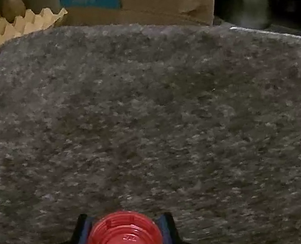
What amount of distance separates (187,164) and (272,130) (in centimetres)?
7.8

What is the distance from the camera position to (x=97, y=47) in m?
0.28

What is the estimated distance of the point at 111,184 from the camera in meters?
0.16

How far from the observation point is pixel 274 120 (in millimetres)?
211

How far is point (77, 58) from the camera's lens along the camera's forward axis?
267 millimetres

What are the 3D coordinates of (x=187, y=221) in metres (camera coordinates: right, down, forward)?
(0.020, 0.052, 0.144)

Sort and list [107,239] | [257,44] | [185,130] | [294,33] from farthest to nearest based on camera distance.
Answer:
[294,33] > [257,44] > [185,130] > [107,239]

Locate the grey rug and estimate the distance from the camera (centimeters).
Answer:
(216, 136), 19.5 centimeters

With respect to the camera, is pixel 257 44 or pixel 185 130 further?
pixel 257 44

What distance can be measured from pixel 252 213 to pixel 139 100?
4.72 inches

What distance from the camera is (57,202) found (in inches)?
5.86

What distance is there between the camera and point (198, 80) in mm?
244

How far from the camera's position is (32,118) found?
20.4cm

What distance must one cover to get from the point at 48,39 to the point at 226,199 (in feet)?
0.84

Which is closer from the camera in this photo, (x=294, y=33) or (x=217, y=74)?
(x=217, y=74)

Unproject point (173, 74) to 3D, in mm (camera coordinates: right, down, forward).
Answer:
(21, -42, 249)

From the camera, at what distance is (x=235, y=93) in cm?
23.5

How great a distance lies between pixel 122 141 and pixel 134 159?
0.02 m
